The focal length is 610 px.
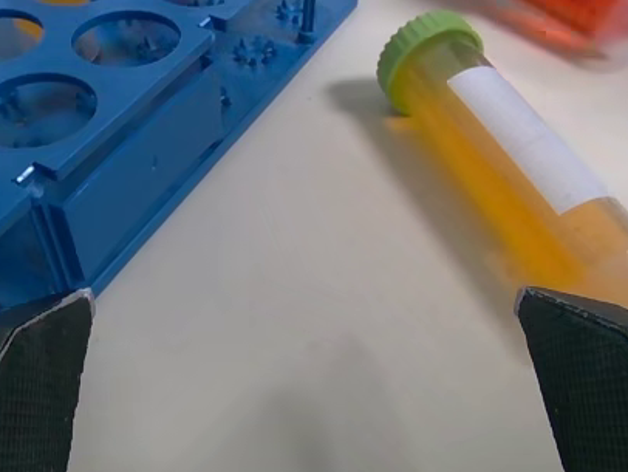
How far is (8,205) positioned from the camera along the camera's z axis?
0.112 metres

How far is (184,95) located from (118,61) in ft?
0.068

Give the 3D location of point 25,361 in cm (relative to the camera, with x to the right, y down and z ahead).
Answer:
(-3.5, 1.5, 7.1)

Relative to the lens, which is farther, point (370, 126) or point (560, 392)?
point (370, 126)

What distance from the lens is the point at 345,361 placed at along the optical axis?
5.83 inches

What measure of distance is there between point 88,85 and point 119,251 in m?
0.042

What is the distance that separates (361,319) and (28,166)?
87mm

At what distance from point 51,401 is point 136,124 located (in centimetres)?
8.3

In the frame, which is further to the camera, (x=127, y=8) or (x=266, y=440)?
(x=127, y=8)

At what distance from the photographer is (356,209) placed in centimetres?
18.4

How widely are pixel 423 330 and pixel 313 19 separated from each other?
0.134 metres

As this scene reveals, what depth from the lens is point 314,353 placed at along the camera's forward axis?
0.487ft

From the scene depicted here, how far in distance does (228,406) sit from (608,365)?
0.273ft

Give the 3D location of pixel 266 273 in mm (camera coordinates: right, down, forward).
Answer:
(-13, 10, 165)

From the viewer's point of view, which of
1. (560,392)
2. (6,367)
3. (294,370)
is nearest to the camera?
(6,367)

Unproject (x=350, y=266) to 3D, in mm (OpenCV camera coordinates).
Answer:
(9, 8, 168)

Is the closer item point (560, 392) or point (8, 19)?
point (560, 392)

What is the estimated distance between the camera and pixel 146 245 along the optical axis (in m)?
0.167

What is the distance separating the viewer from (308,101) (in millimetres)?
218

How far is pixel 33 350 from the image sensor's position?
7.3 cm

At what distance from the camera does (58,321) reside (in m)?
0.082

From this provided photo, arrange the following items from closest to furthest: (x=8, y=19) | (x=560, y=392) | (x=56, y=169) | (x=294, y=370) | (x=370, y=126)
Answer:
(x=560, y=392) < (x=56, y=169) < (x=294, y=370) < (x=8, y=19) < (x=370, y=126)

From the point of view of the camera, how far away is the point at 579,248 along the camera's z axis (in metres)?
0.154
